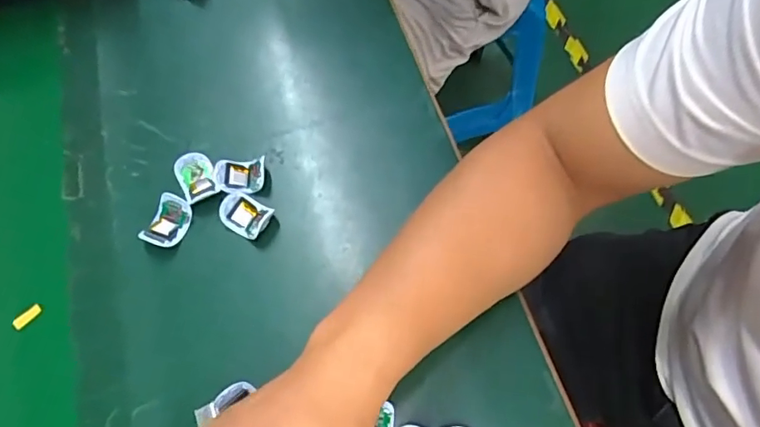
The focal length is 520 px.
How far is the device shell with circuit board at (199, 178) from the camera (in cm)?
43.6
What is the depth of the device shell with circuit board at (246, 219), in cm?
42.2
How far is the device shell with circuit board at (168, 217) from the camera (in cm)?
41.8
